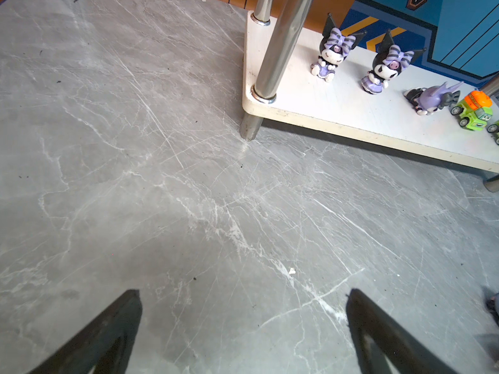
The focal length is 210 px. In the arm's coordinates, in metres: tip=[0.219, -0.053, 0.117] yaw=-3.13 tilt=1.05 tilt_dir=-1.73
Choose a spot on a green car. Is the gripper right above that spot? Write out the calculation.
Green car: at (473, 118)
Where the gripper would land: (210, 310)
Gap right in the image ~ 0.358 m
Gap up in the image ~ 0.230 m
Image right, in the arm's axes = (cos(yaw), sin(yaw)) = (cos(-3.13), sin(-3.13)) = (-1.000, -0.012)
Image up, in the arm's axes = (-sin(yaw), cos(yaw)) = (0.012, -1.000)
Move = gap right * image right + gap up * image up = 0.358 * (-1.000, -0.012) + 0.230 * (0.012, -1.000) = (-0.355, -0.234) m
New position = tip + move = (0.219, -0.053) + (-0.355, -0.234) = (-0.136, -0.287) m
Distance to move = sqrt((-0.355)**2 + (-0.234)**2) = 0.425 m
Lined up (within 0.02 m)? 0.425 >= 0.02, so no
